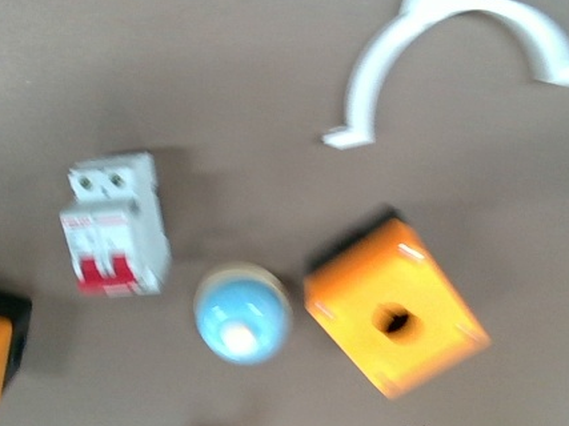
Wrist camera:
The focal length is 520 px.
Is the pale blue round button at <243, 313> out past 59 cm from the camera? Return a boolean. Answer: False
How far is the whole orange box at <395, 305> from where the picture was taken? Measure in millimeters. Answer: Roughly 291 mm from the viewpoint.
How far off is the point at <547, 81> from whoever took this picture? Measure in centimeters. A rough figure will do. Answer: The point at <547, 81> sits about 30 cm away.
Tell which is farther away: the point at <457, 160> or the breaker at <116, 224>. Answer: Farther: the point at <457, 160>
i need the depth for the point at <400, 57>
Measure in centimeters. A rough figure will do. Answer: 30 cm or so.
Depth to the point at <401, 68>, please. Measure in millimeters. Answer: Maybe 307 mm.
